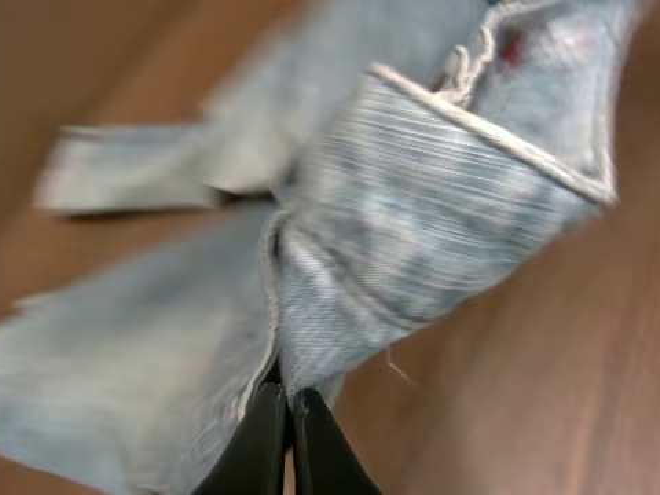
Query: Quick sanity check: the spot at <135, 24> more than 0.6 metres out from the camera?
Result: No.
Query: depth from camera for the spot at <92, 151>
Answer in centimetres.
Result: I'd estimate 44.8 centimetres.
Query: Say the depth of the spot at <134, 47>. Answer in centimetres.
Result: 49.5 centimetres or so.
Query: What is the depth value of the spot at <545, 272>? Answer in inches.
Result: 14.2 inches from the camera.
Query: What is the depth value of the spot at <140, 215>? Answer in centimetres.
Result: Approximately 41.8 centimetres.
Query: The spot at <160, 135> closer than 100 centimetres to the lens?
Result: Yes.
